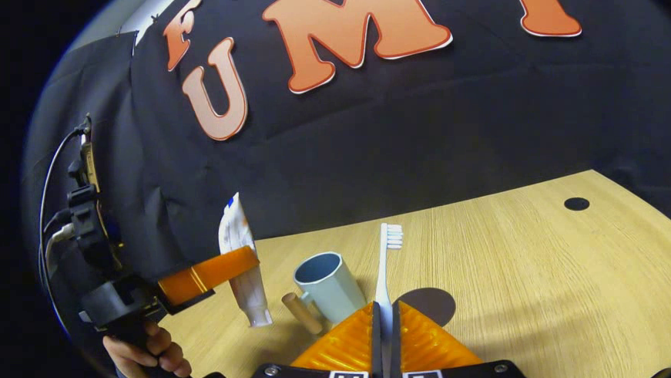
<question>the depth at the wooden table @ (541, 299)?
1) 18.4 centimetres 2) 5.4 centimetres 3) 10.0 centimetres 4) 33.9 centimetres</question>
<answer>1</answer>
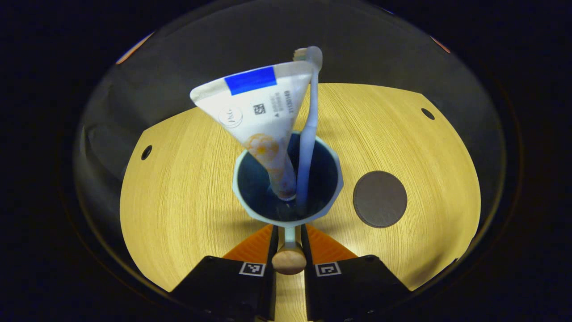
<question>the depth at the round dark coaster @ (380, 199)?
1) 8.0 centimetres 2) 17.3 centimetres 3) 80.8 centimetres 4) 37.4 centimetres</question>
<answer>2</answer>
